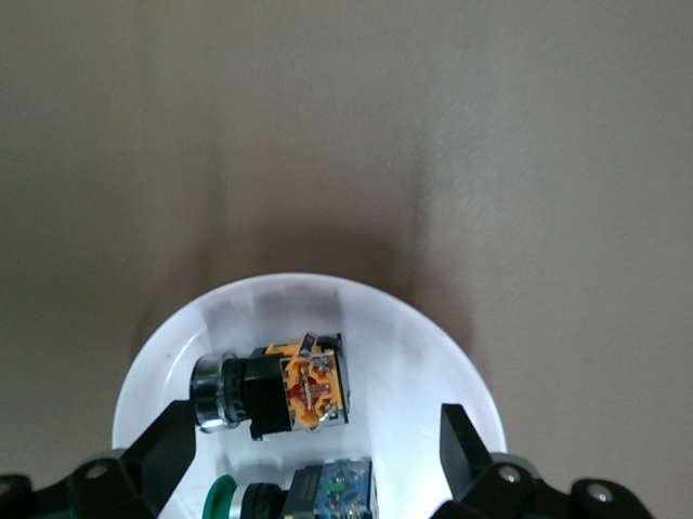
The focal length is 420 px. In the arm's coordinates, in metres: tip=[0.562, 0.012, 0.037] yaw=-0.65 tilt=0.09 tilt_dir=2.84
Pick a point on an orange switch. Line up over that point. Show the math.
Orange switch: at (276, 386)
Spot straight below the gripper: (325, 400)
Gap right in the image ≈ -0.020 m
Gap up in the image ≈ 0.007 m
Image right, in the arm's axes = (cos(yaw), sin(yaw)) = (cos(-0.65), sin(-0.65)) = (0.796, -0.605)
Image up, in the arm's axes = (-sin(yaw), cos(yaw)) = (0.605, 0.796)
Move = gap right · image right + gap up · image up = -0.020 · (0.796, -0.605) + 0.007 · (0.605, 0.796) = (-0.012, 0.018) m
Target = tip + move = (0.562, 0.012) + (-0.012, 0.018) = (0.550, 0.030) m
Length of the move = √((-0.012)² + 0.018²) = 0.022 m
Lined up before moving (within 0.02 m)? 0.022 ≥ 0.02, so no
